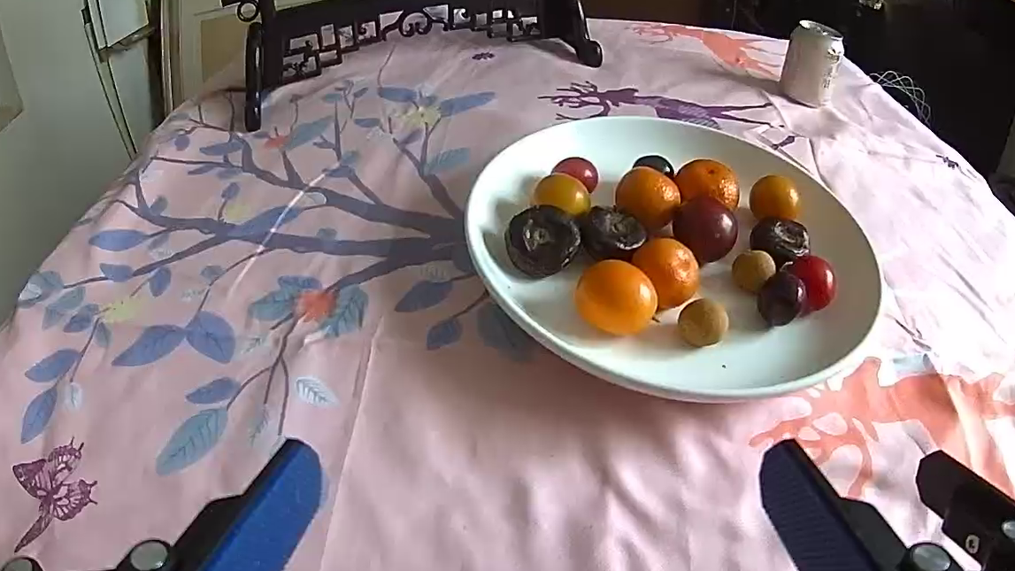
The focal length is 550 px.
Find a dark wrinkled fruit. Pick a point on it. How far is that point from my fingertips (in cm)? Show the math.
Where the fingertips would meet: at (537, 428), depth ≈ 13.1 cm
Dark wrinkled fruit: at (540, 239), depth ≈ 29.6 cm
Ahead = object depth - fingertip depth = 29.6 - 13.1 = 16.5 cm
Right of the fingertips ≈ 0.1 cm
Down from the fingertips ≈ -6.1 cm
Total distance = √(ahead² + right² + down²) = √(16.5² + 0.1² + (-6.1)²) = 17.6 cm
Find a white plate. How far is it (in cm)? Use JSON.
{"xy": [757, 362], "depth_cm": 26.9}
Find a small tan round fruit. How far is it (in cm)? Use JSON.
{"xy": [703, 322], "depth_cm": 26.5}
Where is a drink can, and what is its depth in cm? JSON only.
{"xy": [815, 47], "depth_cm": 50.0}
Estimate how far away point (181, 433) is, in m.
0.226
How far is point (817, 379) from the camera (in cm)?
22.6
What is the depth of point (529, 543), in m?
0.205
